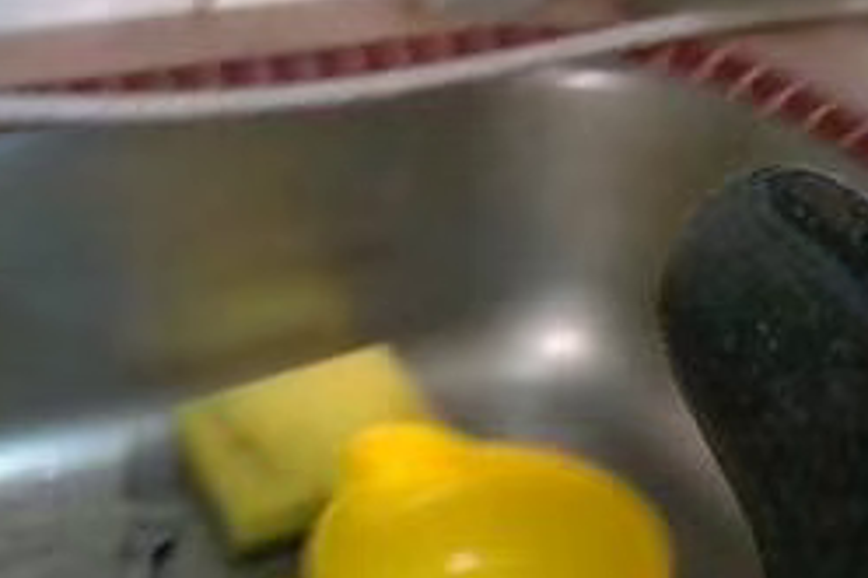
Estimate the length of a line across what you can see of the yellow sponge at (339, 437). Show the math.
Real size ≈ 9.5 cm
Opposite edges: (200, 484), (429, 408)
Size in pixels = √((429 − 200)² + (484 − 408)²) = 241 px
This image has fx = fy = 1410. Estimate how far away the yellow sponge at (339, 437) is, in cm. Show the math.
Distance from the camera = focal length × real size / size in pixels = 1410 × 9.5 / 241 = 55.6 cm
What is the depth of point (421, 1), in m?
0.596
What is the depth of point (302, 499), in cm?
51.9
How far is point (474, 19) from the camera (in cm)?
58.8
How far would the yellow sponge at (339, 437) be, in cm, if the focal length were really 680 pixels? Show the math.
Distance from the camera = focal length × real size / size in pixels = 680 × 9.5 / 241 = 26.8 cm
